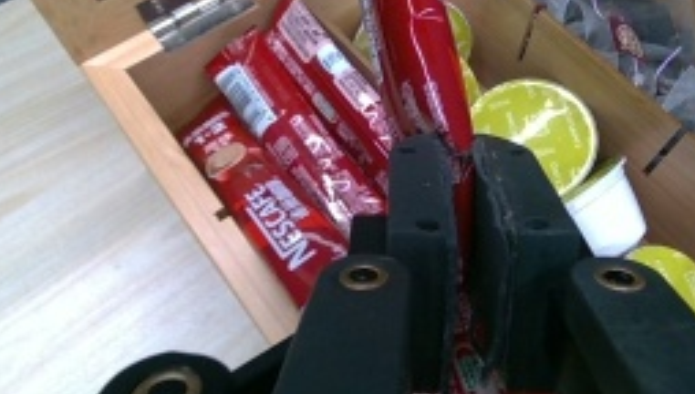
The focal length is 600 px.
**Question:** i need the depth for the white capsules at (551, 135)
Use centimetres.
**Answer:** 22.4 cm

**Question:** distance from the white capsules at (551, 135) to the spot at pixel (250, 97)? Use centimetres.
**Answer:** 11.5 cm

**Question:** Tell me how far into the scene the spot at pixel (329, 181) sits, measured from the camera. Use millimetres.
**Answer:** 199 mm

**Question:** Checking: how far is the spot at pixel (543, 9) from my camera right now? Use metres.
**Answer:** 0.220 m

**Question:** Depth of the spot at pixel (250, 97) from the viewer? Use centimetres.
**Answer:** 21.8 cm

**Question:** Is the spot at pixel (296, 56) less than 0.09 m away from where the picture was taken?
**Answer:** No

